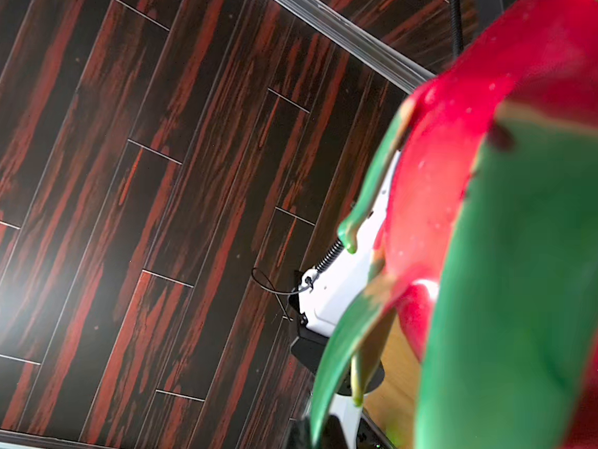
(1) is the spot at pixel (223,135) further away than 110 centimetres from cam
Answer yes or no.
Solution: no
(2) is the spot at pixel (249,35) further away than 100 centimetres from cam
Answer yes or no.
Solution: no
(3) is the spot at pixel (386,28) further away than 48 centimetres from cam
Answer yes or no.
Solution: yes
(4) is the spot at pixel (101,56) further away than 40 centimetres from cam
Answer yes or no.
Solution: yes
(5) is the spot at pixel (183,301) further away than 40 centimetres from cam
Answer yes or no.
Solution: yes
(6) is the spot at pixel (45,417) further away than 35 centimetres from cam
Answer yes or no.
Solution: yes
(7) Can you estimate how far the spot at pixel (249,35) is from the spot at pixel (183,301)? Roughly is fine.
Solution: 57 centimetres
(8) In three-dimensional space, how far apart are the spot at pixel (101,56) and the spot at pixel (386,28)? Roughly is fine.
Solution: 61 centimetres
